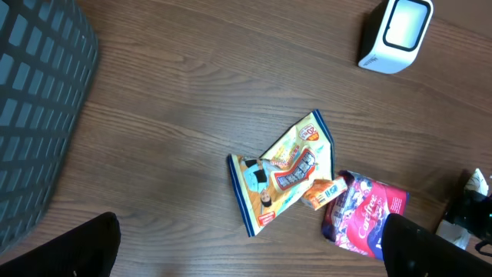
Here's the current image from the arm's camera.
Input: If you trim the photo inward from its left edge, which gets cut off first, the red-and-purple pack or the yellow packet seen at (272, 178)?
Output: the yellow packet
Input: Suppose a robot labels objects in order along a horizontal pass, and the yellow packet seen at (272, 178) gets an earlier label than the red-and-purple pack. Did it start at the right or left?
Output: left
